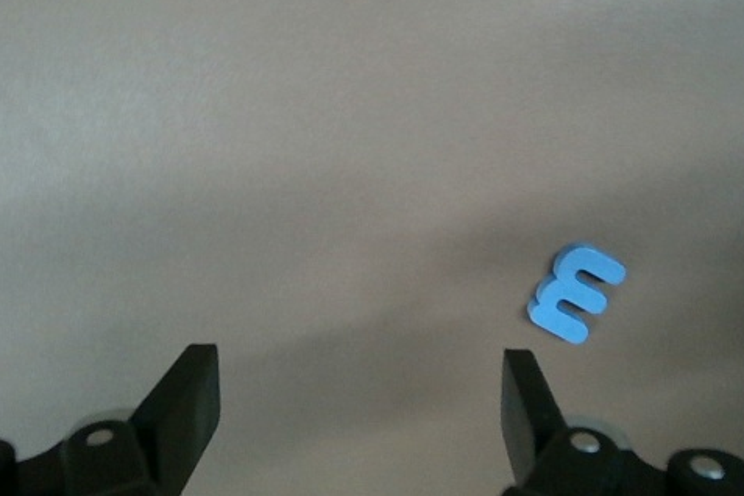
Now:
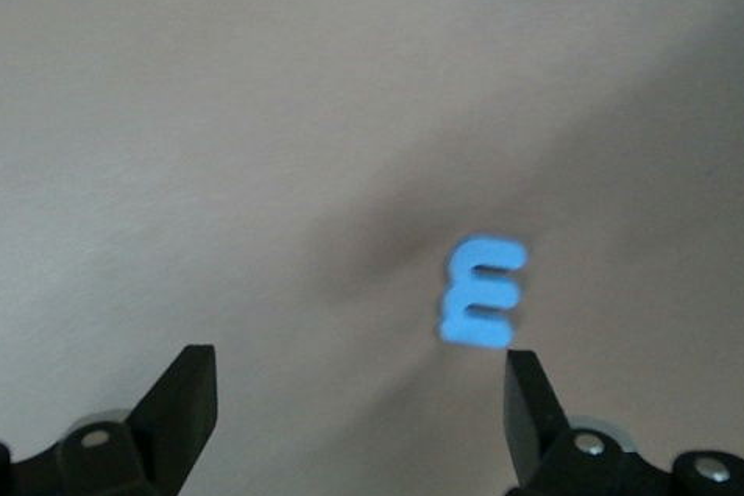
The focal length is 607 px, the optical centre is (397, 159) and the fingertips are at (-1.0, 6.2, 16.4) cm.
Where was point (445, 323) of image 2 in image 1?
[536, 308]
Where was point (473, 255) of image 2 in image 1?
[581, 260]
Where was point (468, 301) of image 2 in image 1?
[561, 296]
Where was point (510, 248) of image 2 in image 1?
[614, 263]
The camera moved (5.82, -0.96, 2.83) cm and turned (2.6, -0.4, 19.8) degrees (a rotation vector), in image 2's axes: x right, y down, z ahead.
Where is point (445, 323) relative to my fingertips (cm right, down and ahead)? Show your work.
In image 1: (536, 308)
Lens distortion: small
Corrected for the turn = (536, 308) rotated by (-2.6, 0.4, -19.8) degrees = (589, 280)
Disparity in x = 589 - 445 = 144 px
Pixels from centre = 589 - 397 = 192 px
Depth = (focal length * move right - pixels from centre * move ahead) / disparity = (607 * 5.82 - 192 * 2.83) / 144 = (3532.74 - 543.36) / 144 = 2989.38 / 144 = 20.8 cm
Right of the camera = (x - centre x) * depth / focal length = (445 - 397) * 20.8 / 607 = 1.6 cm
Down from the camera = (y - centre y) * depth / focal length = (323 - 159) * 20.8 / 607 = 5.6 cm
From the fingertips = (right, down, depth) - fingertips = (1.6, 5.6, 20.8) - (-1.0, 6.2, 16.4) = (2.6, -0.6, 4.4) cm
Between the fingers? no
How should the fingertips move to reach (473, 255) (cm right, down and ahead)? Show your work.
In image 1: (581, 260)
Lens distortion: small
Corrected for the turn = (581, 260) rotated by (-2.6, 0.4, -19.8) degrees = (615, 218)
Disparity in x = 615 - 473 = 142 px
Pixels from centre = 615 - 397 = 218 px
Depth = (focal length * move right - pixels from centre * move ahead) / disparity = (607 * 5.82 - 218 * 2.83) / 142 = (3532.74 - 616.94) / 142 = 2915.8 / 142 = 20.5 cm
Right of the camera = (x - centre x) * depth / focal length = (473 - 397) * 20.5 / 607 = 2.6 cm
Down from the camera = (y - centre y) * depth / focal length = (255 - 159) * 20.5 / 607 = 3.2 cm
From the fingertips = (right, down, depth) - fingertips = (2.6, 3.2, 20.5) - (-1.0, 6.2, 16.4) = (3.6, -3.0, 4.1) cm
Between the fingers? no
